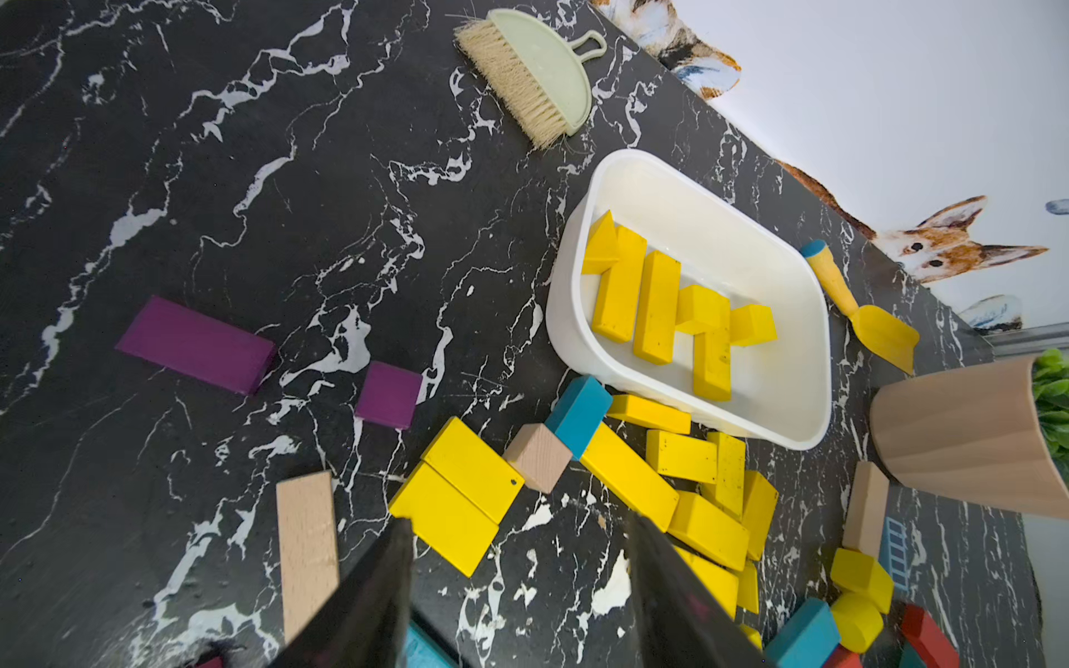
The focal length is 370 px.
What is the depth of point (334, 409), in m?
0.219
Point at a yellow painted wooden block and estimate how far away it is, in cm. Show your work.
Pixel: (610, 460)
Edge pixels: (616, 495), (646, 463)
Apparent span = sqrt((646 - 616)^2 + (495 - 463)^2) = 44 px
Real span: about 3.2 cm
Depth = focal length * real span / apparent span = 370 * 3.2 / 44 = 26.9 cm
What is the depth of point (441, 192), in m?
0.280
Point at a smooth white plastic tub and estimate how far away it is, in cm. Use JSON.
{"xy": [736, 258], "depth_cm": 34.0}
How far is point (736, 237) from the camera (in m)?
0.320
